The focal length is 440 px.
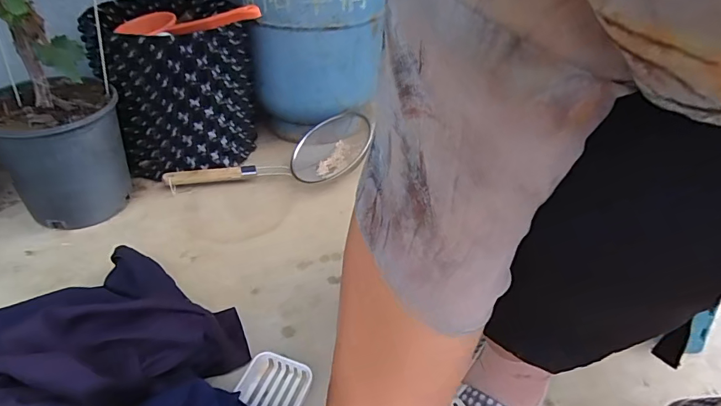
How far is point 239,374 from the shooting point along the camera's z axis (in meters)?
0.56

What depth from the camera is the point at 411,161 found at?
0.17 metres

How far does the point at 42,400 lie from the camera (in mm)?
394

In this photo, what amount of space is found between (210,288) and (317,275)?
17.1cm

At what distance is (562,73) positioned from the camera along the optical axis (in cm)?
13.5

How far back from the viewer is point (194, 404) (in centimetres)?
45.9

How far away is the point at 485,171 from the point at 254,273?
60.7 centimetres

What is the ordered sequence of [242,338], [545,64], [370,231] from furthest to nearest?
[242,338] → [370,231] → [545,64]

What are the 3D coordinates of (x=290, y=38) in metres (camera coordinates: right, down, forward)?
(-0.141, -0.325, 0.879)

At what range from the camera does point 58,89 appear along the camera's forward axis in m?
0.76

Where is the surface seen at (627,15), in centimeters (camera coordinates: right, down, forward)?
(6.4, -4.5, 11.5)

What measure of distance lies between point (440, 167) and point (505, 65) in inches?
1.57

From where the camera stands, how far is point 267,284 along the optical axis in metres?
0.69

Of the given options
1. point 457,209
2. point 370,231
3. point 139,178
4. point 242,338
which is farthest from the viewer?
point 139,178

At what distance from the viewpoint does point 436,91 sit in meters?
0.15

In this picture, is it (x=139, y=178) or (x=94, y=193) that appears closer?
(x=94, y=193)

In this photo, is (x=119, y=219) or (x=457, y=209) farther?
(x=119, y=219)

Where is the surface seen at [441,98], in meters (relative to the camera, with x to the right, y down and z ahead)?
(0.027, -0.035, 0.154)

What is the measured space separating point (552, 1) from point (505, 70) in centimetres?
2.1

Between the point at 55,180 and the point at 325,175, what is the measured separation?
1.658 ft

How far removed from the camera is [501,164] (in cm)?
15.1

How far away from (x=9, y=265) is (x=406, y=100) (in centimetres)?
82.6

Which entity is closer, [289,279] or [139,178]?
[289,279]
